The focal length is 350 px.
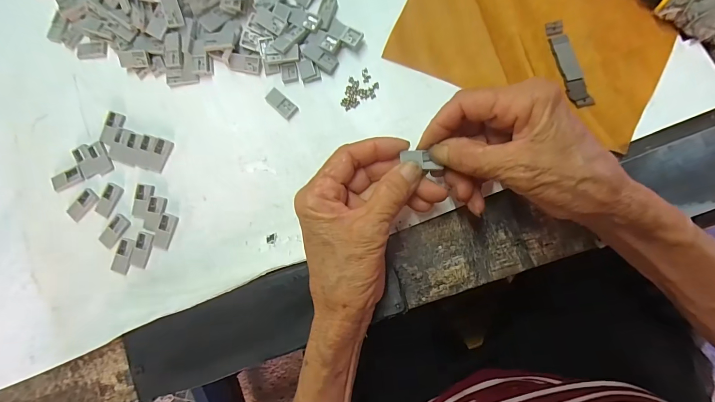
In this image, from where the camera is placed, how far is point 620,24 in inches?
10.25

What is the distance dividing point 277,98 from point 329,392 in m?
0.220

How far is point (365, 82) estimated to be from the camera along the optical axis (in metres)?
0.279

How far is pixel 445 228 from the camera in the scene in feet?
0.853

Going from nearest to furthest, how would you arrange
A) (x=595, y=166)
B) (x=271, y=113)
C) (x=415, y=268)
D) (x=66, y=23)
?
(x=595, y=166) < (x=415, y=268) < (x=271, y=113) < (x=66, y=23)

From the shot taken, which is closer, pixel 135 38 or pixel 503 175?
pixel 503 175

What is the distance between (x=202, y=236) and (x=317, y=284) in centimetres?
13.0

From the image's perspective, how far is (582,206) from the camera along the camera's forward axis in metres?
0.183

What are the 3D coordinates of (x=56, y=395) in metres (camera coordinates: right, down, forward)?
(-0.247, 0.160, 0.284)

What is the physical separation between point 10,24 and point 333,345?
1.364 feet

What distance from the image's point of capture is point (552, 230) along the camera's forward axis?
0.253 m

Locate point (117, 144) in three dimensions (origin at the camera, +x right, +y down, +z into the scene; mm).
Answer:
(-205, -49, 296)

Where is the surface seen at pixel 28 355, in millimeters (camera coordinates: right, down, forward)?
(-277, 130, 291)

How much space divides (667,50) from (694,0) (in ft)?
0.106

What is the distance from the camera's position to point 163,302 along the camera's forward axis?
0.885 ft

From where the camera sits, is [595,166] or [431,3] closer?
[595,166]

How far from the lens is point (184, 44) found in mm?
291

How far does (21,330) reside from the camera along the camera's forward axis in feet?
0.962

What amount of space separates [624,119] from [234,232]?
30.5 cm

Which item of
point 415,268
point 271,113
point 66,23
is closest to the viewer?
point 415,268

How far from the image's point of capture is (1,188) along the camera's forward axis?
0.310m

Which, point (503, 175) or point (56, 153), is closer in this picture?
point (503, 175)

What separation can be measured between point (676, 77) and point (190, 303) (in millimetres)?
394
